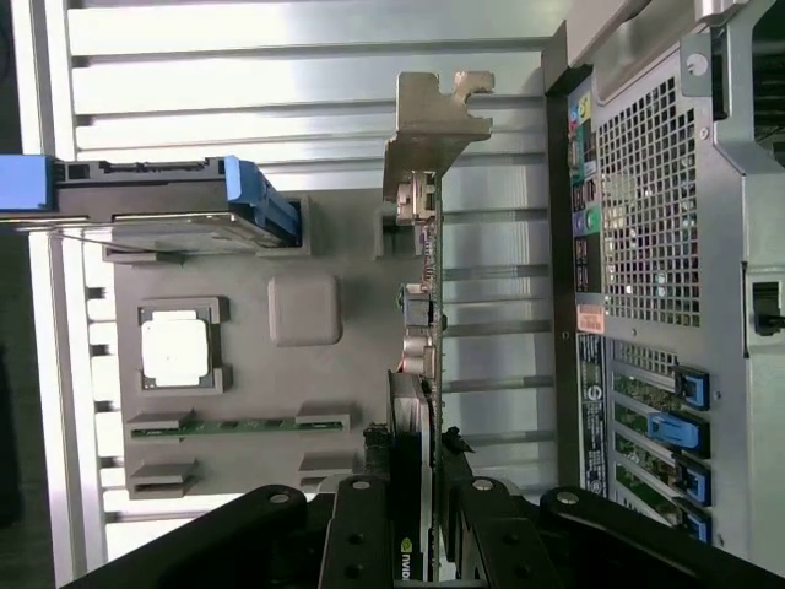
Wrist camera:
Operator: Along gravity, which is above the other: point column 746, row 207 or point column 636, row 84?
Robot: Point column 746, row 207.
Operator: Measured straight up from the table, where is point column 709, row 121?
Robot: ~154 millimeters.
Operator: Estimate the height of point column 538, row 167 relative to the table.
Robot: ~0 millimeters.
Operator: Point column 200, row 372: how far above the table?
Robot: ~25 millimeters.
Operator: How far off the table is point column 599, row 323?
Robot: ~50 millimeters.
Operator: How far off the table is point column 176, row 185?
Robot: ~159 millimeters.
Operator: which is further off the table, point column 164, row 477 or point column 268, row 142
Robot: Point column 164, row 477.
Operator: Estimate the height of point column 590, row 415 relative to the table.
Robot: ~18 millimeters.
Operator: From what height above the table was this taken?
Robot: ~343 millimeters.
